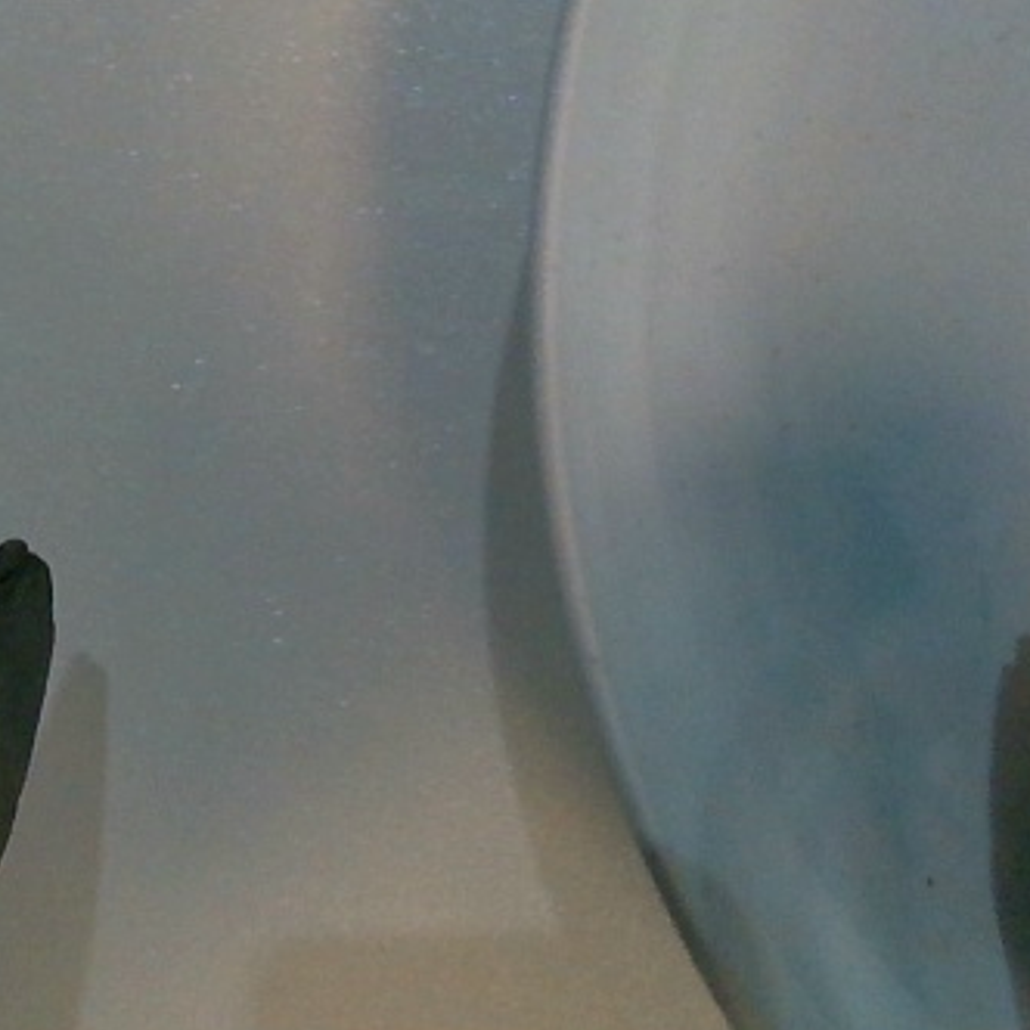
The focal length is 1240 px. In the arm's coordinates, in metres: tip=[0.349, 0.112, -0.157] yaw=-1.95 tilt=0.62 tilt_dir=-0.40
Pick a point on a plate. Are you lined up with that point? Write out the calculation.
Plate: at (910, 355)
Spot straight below the gripper: (532, 579)
Error right in the picture ≈ 0.034 m
Error up in the picture ≈ 0.021 m
Picture right, in the arm's axes = (cos(yaw), sin(yaw)) = (cos(-1.95), sin(-1.95)) = (-0.370, -0.929)
Picture up, in the arm's axes = (-sin(yaw), cos(yaw)) = (0.929, -0.370)
Move = error right * picture right + error up * picture up = 0.034 * (-0.370, -0.929) + 0.021 * (0.929, -0.370) = (0.007, -0.039) m
New position = tip + move = (0.349, 0.112) + (0.007, -0.039) = (0.356, 0.073) m
Length of the move = sqrt(0.007^2 + (-0.039)^2) = 0.040 m
Lined up (within 0.02 m)? 0.040 >= 0.02, so no
